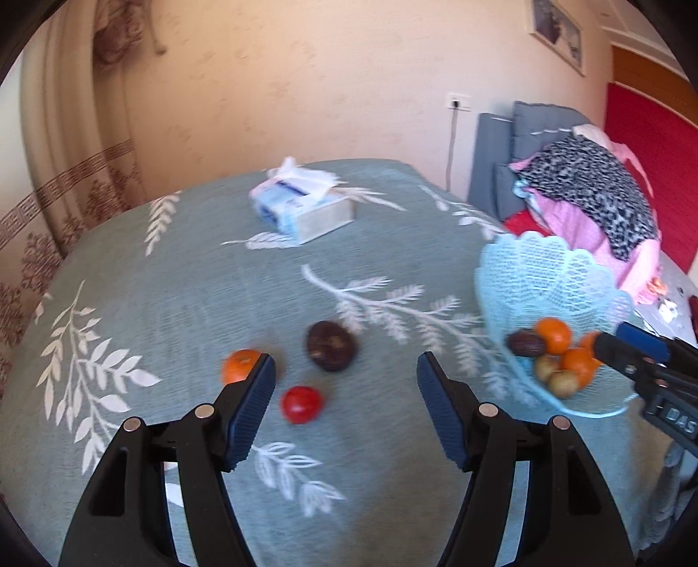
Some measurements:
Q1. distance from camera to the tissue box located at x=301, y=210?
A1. about 30.5cm

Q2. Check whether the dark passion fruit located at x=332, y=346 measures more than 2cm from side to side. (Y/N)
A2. Y

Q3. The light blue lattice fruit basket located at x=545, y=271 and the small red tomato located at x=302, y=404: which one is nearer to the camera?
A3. the small red tomato

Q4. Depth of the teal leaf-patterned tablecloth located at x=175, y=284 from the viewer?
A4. about 27.4cm

